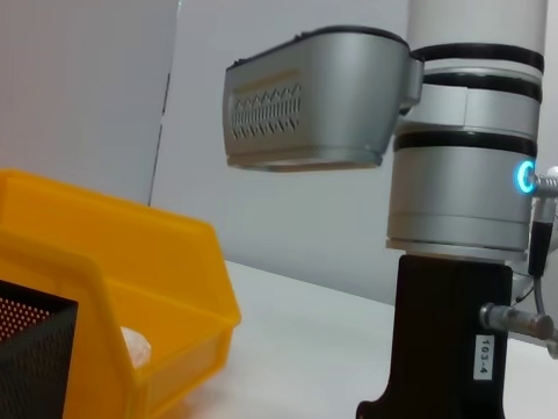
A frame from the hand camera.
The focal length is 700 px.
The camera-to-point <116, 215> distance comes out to 50.7 centimetres.
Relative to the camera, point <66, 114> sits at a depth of 66.4 centimetres.
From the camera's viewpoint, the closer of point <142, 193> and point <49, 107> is point <49, 107>.
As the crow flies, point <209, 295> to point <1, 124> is 23.9 centimetres.
